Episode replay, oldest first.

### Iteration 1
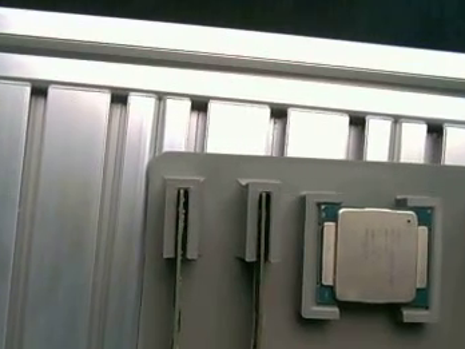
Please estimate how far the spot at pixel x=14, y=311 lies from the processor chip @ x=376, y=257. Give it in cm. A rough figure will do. 17 centimetres
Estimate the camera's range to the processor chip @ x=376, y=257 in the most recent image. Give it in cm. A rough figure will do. 24 centimetres

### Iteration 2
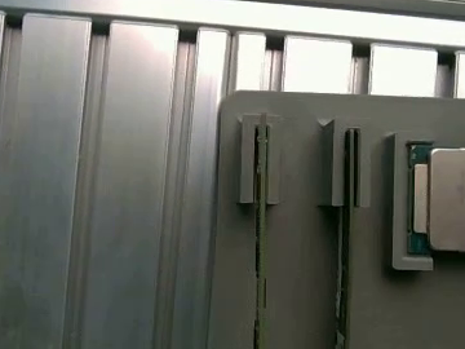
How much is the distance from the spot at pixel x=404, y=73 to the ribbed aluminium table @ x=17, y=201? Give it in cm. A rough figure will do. 19 centimetres
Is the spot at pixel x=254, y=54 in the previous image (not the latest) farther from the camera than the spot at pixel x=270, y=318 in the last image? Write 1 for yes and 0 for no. 1
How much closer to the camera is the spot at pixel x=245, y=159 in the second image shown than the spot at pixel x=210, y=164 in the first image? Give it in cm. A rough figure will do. 5 centimetres
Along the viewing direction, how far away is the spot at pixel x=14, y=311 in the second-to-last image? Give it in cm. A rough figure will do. 24 centimetres
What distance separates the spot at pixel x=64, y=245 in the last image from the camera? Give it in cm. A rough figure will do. 23 centimetres
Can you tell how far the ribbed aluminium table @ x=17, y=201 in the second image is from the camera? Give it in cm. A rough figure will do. 23 centimetres
